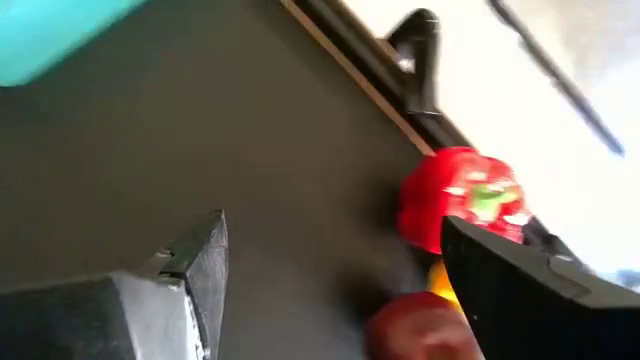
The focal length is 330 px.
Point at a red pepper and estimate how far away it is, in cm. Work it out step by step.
Location: (462, 196)
Edges: (399, 207), (521, 189)
Apparent size = √((521 − 399)² + (207 − 189)²) = 123 px
Real size ≈ 7.9 cm
Distance = focal length × real size ÷ apparent size = 330 × 7.9 ÷ 123 = 21.2 cm
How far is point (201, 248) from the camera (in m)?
0.076
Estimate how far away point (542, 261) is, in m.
0.071
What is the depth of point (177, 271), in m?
0.066
